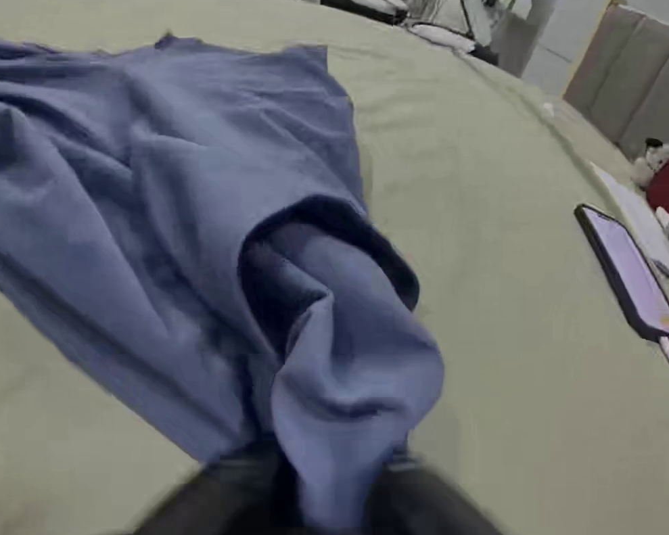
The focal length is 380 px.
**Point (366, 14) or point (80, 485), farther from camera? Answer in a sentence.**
Point (366, 14) is further.

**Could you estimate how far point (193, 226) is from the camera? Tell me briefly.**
Maybe 12.6 cm.

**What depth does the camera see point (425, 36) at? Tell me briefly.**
Around 241.7 cm.

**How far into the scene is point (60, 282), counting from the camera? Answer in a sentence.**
It's 12.4 cm away.

